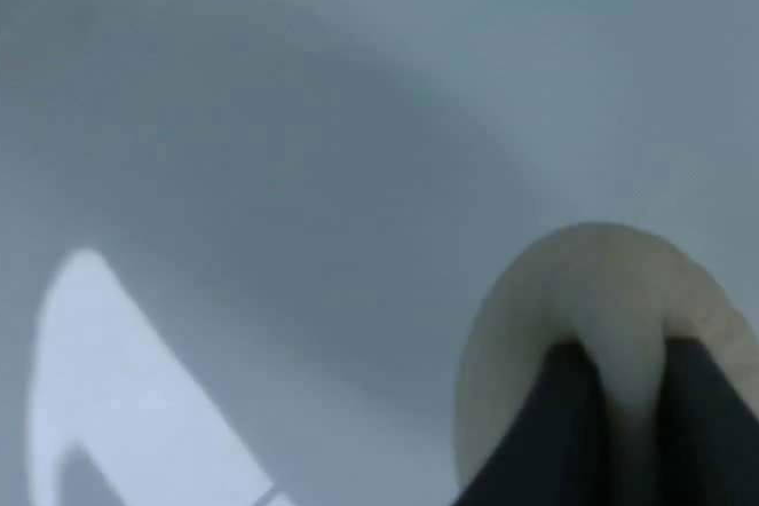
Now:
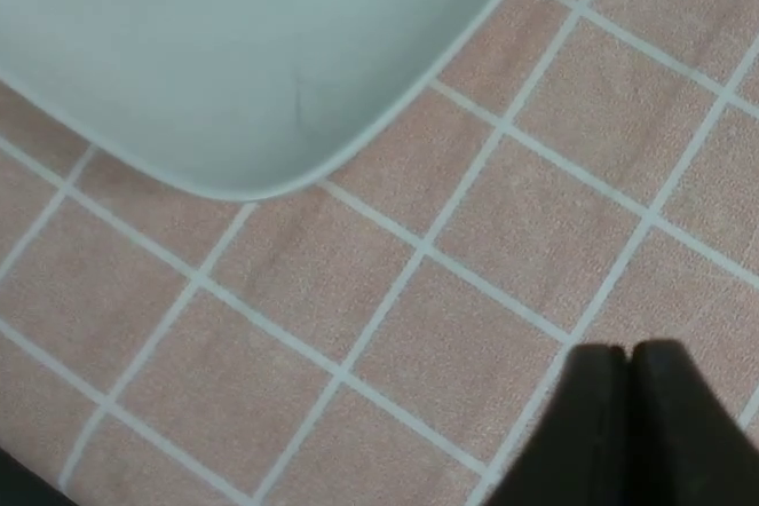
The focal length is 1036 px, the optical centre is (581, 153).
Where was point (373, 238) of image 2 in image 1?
out of view
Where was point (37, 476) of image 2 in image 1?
out of view
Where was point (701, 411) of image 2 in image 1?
on the gripper
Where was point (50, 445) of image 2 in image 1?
out of view
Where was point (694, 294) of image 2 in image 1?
out of view
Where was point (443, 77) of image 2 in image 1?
out of view
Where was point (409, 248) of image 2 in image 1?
out of view
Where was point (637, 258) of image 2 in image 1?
out of view
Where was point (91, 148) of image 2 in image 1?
out of view
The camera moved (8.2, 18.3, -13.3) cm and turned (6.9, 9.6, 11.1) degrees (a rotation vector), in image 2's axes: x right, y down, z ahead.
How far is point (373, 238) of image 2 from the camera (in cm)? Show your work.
In image 1: out of view, so can't triangulate
Depth by eye: about 28.4 cm
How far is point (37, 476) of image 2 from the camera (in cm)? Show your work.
In image 1: out of view, so can't triangulate
Depth by eye: about 28.1 cm
